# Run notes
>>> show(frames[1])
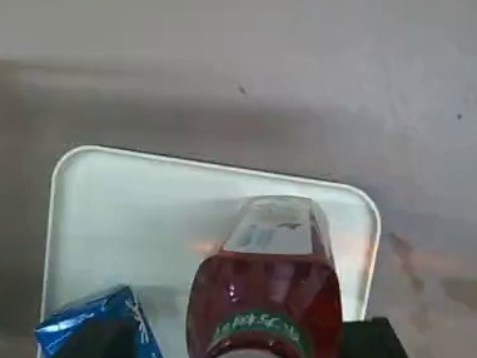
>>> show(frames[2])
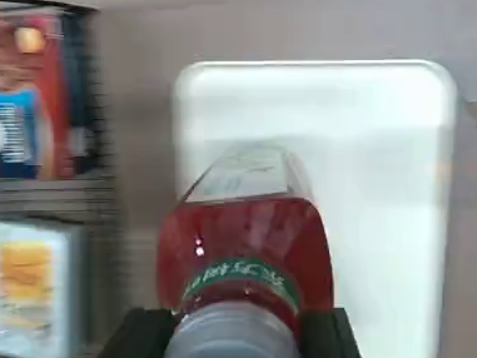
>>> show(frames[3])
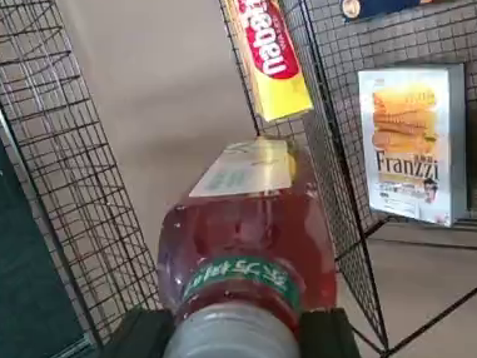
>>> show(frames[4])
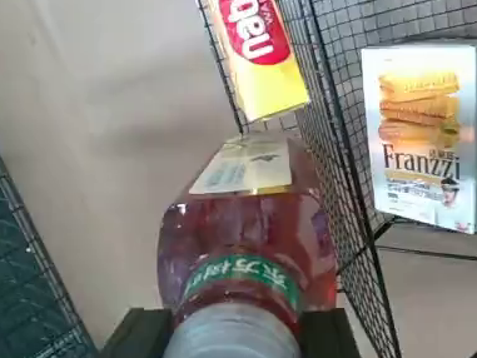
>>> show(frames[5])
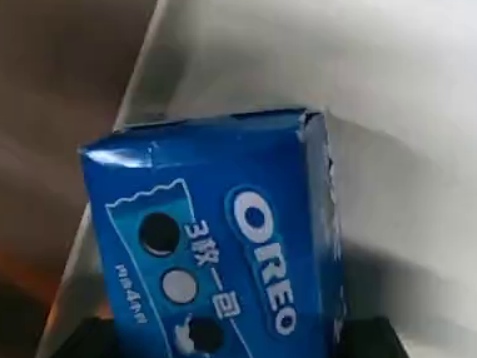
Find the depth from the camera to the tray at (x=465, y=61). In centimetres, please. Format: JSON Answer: {"result_cm": 14.8}
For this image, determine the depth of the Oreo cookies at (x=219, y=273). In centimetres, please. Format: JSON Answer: {"result_cm": 11.4}
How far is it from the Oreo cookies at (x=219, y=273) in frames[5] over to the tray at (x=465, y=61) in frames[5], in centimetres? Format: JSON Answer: {"result_cm": 10.2}
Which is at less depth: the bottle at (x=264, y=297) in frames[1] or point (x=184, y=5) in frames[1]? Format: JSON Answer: {"result": "bottle at (x=264, y=297) in frames[1]"}
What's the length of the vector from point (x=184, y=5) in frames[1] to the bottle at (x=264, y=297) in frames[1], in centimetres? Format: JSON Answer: {"result_cm": 26.3}
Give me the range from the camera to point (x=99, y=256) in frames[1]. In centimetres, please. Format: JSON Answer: {"result_cm": 41.7}
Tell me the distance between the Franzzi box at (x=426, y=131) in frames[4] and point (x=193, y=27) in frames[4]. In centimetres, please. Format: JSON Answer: {"result_cm": 34.4}
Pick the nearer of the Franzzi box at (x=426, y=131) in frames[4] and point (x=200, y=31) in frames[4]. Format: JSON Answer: {"result": "Franzzi box at (x=426, y=131) in frames[4]"}
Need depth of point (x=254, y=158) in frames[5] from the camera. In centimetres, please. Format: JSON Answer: {"result_cm": 10.5}
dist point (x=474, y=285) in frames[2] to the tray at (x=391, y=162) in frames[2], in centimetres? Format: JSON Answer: {"result_cm": 15.6}
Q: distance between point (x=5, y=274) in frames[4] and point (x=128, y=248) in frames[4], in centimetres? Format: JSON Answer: {"result_cm": 81.8}
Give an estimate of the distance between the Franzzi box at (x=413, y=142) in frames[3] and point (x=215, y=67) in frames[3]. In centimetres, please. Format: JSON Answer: {"result_cm": 35.1}
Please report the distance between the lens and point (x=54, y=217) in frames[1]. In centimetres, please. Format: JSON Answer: {"result_cm": 41.2}
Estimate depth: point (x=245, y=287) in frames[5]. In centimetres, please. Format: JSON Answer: {"result_cm": 11.3}
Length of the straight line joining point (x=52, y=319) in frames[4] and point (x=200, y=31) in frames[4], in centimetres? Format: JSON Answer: {"result_cm": 148.7}
